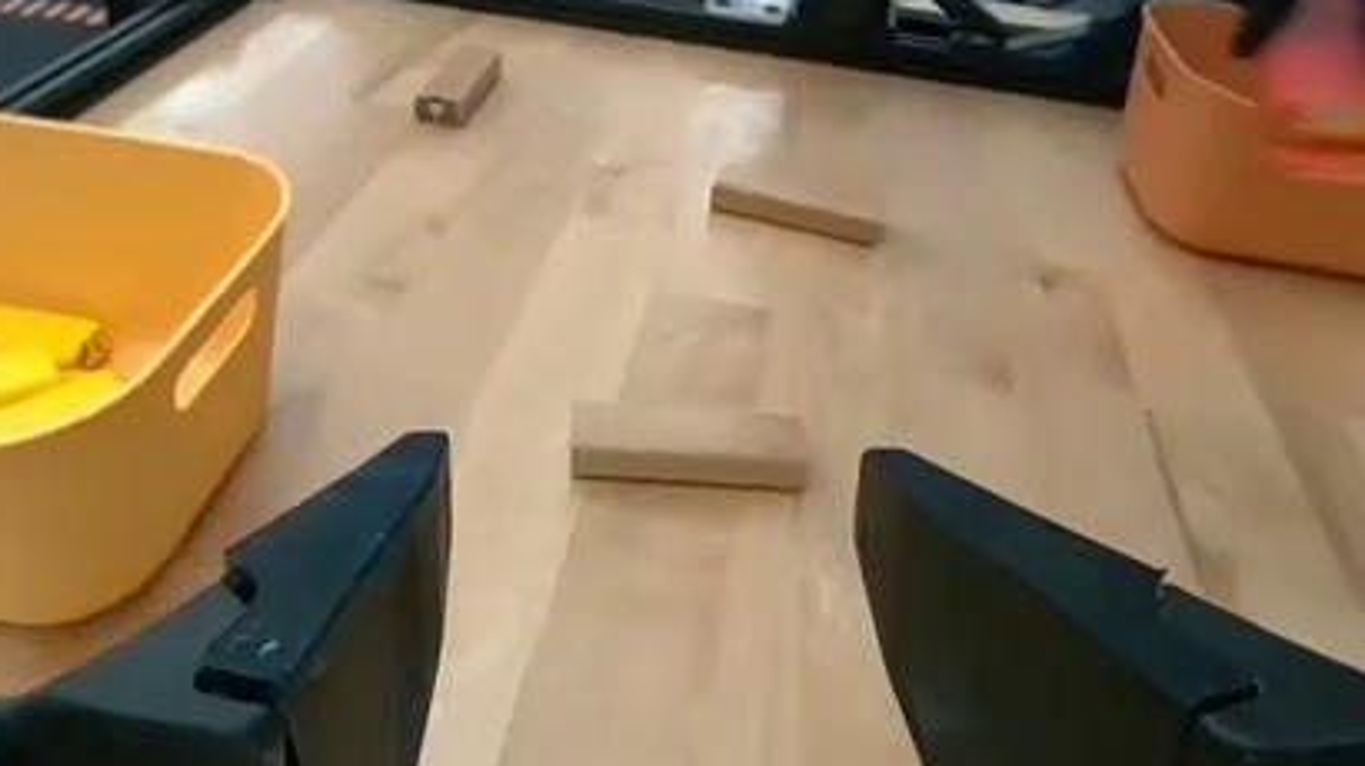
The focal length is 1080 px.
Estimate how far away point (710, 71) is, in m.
0.632
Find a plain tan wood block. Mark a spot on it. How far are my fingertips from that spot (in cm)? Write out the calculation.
Where the fingertips would meet: at (675, 506), depth: about 11.0 cm
Plain tan wood block: at (687, 444), depth: about 34.6 cm
Forward = object depth - fingertip depth = 34.6 - 11.0 = 23.6 cm
Right of the fingertips: about 2.6 cm
Down from the fingertips: about 2.2 cm
Straight-line distance = sqrt(forward^2 + right^2 + down^2) = sqrt(23.6^2 + 2.6^2 + 2.2^2) = 23.8 cm
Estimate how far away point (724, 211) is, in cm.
49.4
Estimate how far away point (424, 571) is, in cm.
8.9
